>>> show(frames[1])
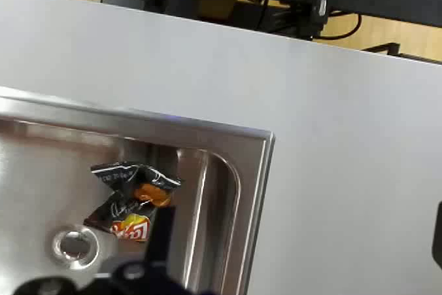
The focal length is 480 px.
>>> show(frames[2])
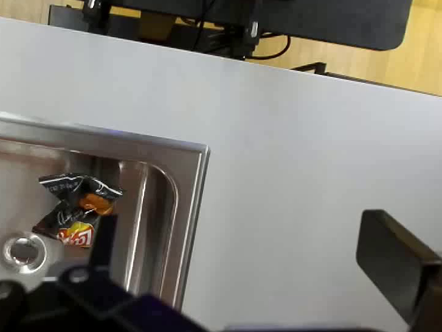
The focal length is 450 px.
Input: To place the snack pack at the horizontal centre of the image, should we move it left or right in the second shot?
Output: Right
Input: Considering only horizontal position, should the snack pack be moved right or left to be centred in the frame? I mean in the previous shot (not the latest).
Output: Right
